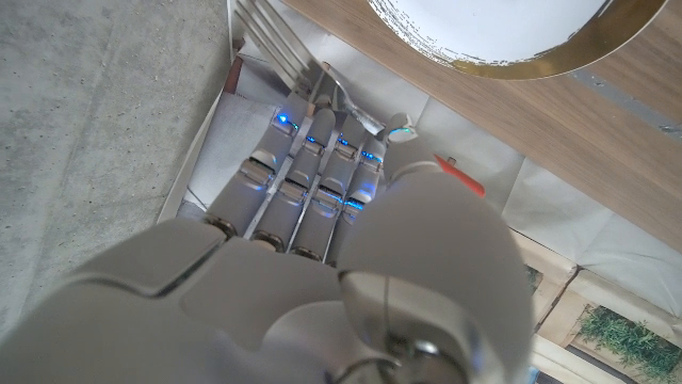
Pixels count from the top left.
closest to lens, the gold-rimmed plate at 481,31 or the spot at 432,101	gold-rimmed plate at 481,31
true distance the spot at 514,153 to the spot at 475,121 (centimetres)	11.9
